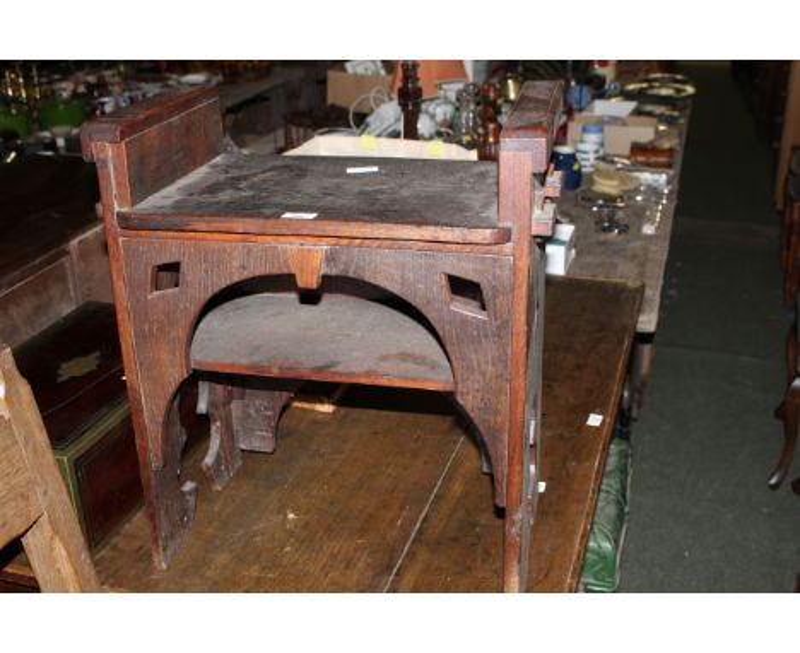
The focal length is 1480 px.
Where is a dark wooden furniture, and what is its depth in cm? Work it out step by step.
Pixel: (294, 260)
Opposite edges: (113, 260), (541, 322)
Size in the image = sqrt((541 - 113)^2 + (322 - 260)^2) = 432 px
True size ≈ 51.3 cm
Depth = focal length * true size / size in the image = 1480 * 51.3 / 432 = 175.8 cm
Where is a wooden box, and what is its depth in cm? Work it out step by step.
Pixel: (86, 414)
Opposite edges: (67, 315), (110, 532)
Size in the image = sqrt((110 - 67)^2 + (532 - 315)^2) = 221 px
True size ≈ 30.6 cm
Depth = focal length * true size / size in the image = 1480 * 30.6 / 221 = 204.9 cm
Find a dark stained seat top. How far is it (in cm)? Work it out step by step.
Pixel: (332, 199)
Opposite edges: (123, 212), (496, 199)
Size in the image = sqrt((496 - 123)^2 + (212 - 199)^2) = 373 px
True size ≈ 44.3 cm
Depth = focal length * true size / size in the image = 1480 * 44.3 / 373 = 175.8 cm
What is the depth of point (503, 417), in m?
1.74
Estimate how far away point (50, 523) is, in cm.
171.2
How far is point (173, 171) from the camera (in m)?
1.84
